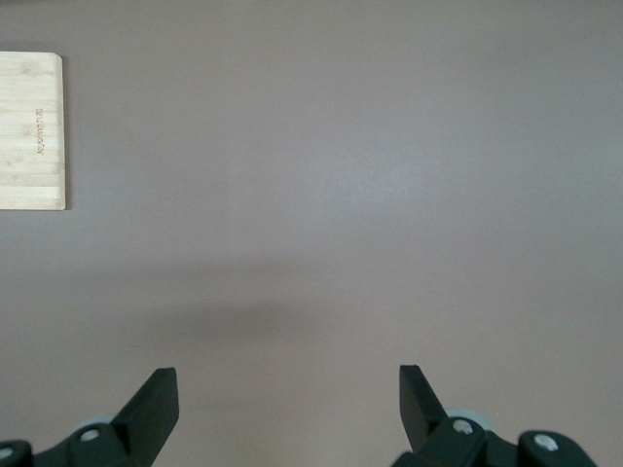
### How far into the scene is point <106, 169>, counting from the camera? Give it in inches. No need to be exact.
24 inches, roughly.

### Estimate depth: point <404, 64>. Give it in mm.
593 millimeters or so.

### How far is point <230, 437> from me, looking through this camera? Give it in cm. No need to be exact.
62 centimeters, roughly.

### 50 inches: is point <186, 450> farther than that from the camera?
No

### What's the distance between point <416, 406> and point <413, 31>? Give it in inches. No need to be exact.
24 inches

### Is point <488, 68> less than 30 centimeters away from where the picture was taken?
No

